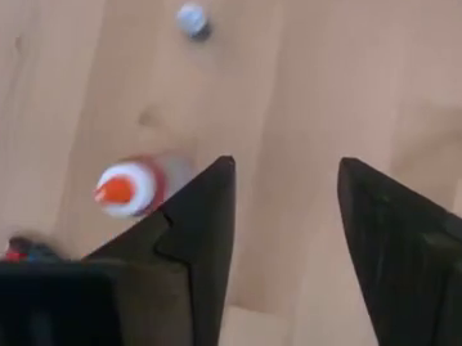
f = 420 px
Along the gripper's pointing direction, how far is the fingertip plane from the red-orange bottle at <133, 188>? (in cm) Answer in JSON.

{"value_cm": 9.5}

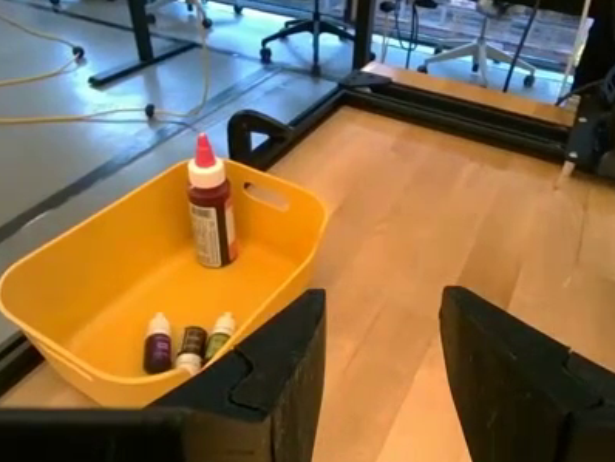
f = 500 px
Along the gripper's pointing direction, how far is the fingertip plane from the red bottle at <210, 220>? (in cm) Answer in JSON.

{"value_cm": 28.6}

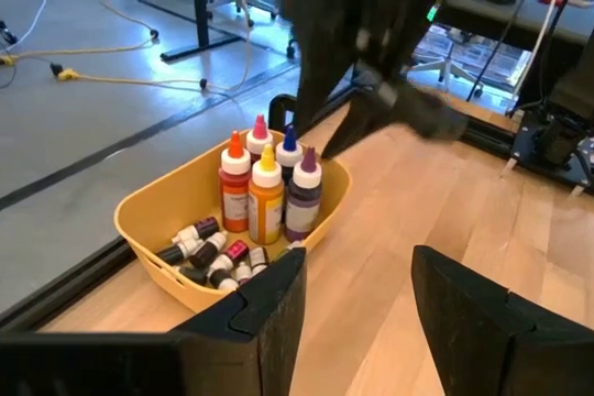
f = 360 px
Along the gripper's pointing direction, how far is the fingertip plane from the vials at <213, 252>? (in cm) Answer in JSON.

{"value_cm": 22.2}

